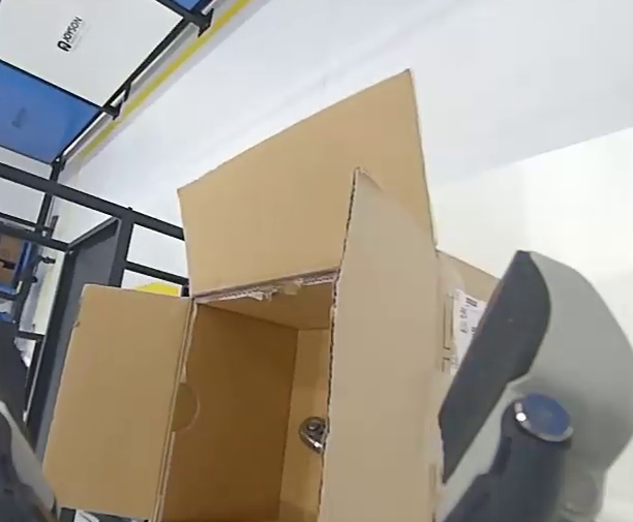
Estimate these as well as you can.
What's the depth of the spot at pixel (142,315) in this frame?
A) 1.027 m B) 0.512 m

B)

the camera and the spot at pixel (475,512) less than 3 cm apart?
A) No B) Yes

A)

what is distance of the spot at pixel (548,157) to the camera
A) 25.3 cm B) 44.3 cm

B)

